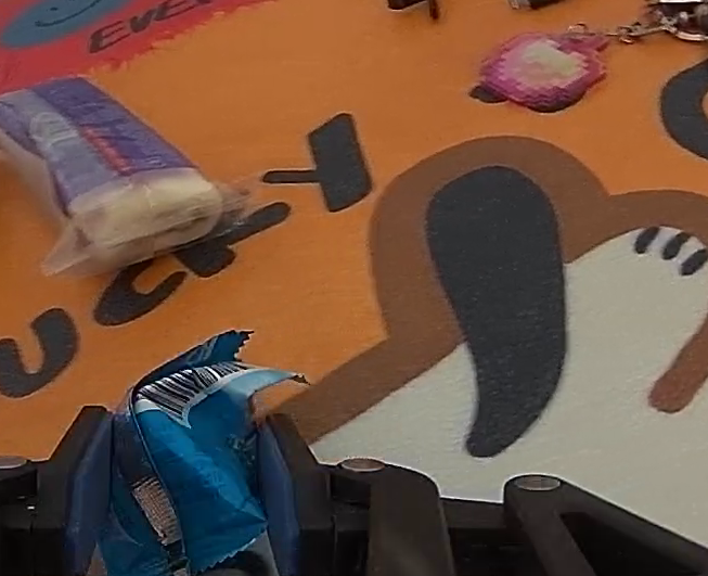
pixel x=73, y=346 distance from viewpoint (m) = 0.220
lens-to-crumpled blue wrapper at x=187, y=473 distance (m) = 0.123
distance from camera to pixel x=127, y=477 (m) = 0.126
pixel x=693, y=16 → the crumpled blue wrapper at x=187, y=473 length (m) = 0.240
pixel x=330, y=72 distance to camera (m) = 0.298
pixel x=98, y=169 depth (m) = 0.223
